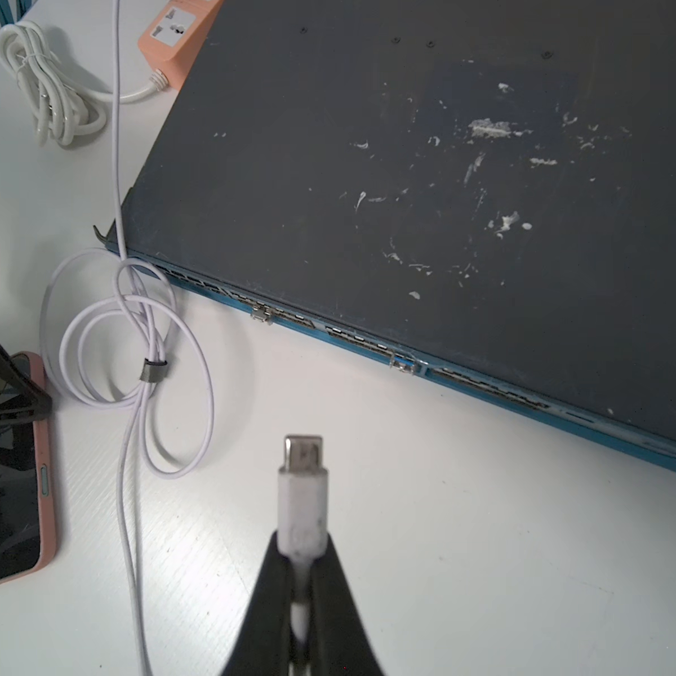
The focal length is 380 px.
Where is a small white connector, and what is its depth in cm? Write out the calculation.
Position in the image: (302, 475)
Opposite edges: (277, 542), (327, 542)
Apparent size = 327 − 277 = 50 px
True size ≈ 1.1 cm
Depth = focal length × true size ÷ apparent size = 380 × 1.1 ÷ 50 = 8.4 cm
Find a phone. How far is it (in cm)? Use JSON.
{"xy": [9, 538], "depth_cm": 26.5}
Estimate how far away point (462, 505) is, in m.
0.215
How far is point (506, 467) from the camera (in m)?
0.214
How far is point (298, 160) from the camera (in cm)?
24.8
